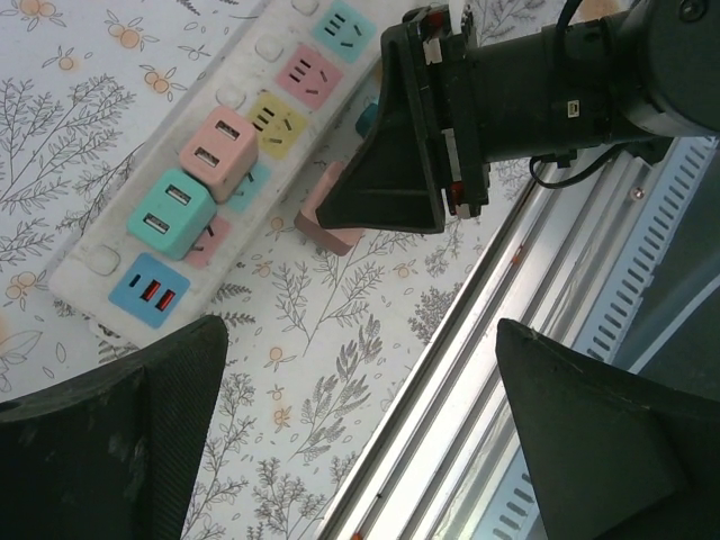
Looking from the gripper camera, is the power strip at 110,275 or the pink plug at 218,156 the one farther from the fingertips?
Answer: The power strip.
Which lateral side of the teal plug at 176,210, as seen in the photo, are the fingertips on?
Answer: Right.
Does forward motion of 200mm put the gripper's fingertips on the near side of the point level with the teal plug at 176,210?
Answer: No.
